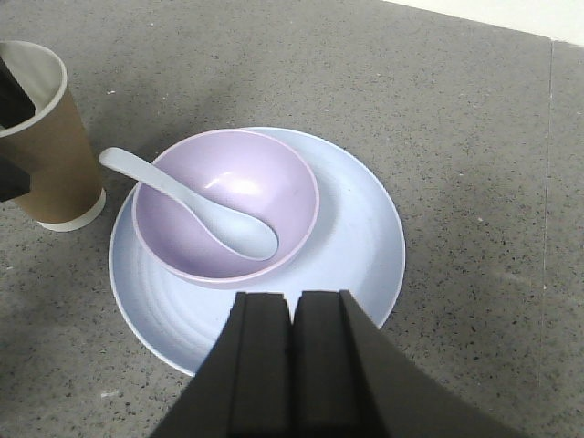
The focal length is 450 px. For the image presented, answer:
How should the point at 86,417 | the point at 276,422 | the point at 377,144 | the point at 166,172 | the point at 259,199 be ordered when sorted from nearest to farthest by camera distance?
the point at 276,422 → the point at 86,417 → the point at 166,172 → the point at 259,199 → the point at 377,144

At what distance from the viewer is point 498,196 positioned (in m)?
0.413

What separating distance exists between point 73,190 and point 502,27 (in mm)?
516

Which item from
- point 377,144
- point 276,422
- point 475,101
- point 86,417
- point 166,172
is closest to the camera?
point 276,422

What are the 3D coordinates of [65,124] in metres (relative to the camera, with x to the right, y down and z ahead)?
(-0.151, -0.053, 0.303)

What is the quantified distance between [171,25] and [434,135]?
1.085 ft

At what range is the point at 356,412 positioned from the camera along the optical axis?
0.249ft

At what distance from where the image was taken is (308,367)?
86 millimetres

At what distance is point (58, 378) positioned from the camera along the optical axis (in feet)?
1.020

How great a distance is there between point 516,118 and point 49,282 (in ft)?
1.506

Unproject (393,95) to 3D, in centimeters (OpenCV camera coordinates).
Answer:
(10.8, -11.6, 48.3)

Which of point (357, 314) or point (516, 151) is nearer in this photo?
point (357, 314)

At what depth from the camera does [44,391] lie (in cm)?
30.6

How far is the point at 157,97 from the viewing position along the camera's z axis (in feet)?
1.539

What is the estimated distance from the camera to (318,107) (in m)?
0.469

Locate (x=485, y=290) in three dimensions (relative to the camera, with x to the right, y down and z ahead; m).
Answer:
(0.153, 0.069, 0.360)

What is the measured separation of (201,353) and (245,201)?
13.1cm

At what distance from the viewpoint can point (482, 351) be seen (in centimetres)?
33.2

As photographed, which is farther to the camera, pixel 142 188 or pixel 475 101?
pixel 475 101

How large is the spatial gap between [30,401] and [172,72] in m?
0.336

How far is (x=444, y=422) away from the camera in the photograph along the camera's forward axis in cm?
6.6

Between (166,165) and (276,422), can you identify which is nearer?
(276,422)

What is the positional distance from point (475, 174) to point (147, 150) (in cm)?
31.0
